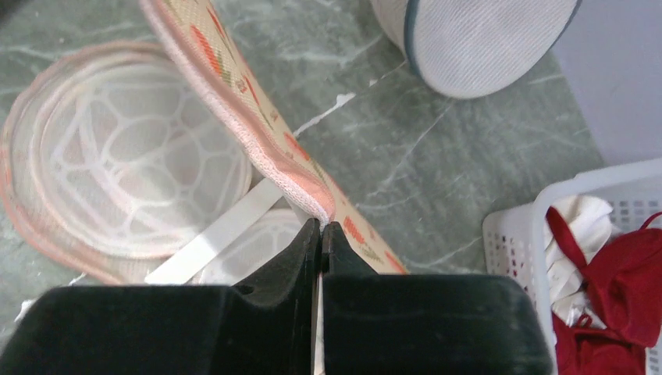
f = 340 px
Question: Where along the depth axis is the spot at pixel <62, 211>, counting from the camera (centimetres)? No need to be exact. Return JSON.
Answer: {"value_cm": 24}

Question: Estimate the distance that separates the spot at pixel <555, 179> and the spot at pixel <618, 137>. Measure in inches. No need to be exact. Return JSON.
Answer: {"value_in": 4}

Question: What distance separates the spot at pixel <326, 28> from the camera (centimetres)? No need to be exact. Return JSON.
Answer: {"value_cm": 33}

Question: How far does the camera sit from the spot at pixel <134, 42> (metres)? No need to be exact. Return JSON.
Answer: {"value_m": 0.26}

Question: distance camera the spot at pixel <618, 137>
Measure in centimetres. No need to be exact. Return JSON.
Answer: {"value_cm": 44}

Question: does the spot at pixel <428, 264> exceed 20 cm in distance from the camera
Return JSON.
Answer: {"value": true}

